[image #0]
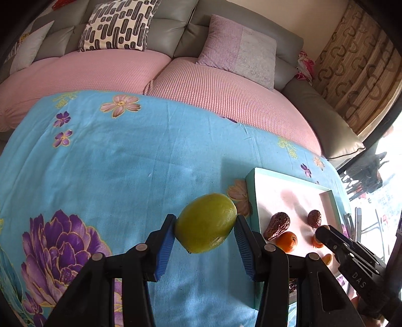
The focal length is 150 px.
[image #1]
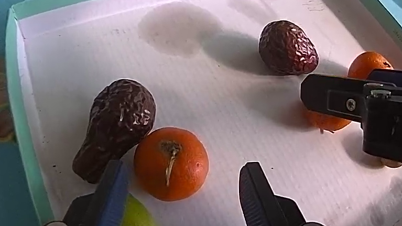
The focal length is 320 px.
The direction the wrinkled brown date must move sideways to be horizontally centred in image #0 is left.
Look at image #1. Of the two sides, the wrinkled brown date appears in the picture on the left.
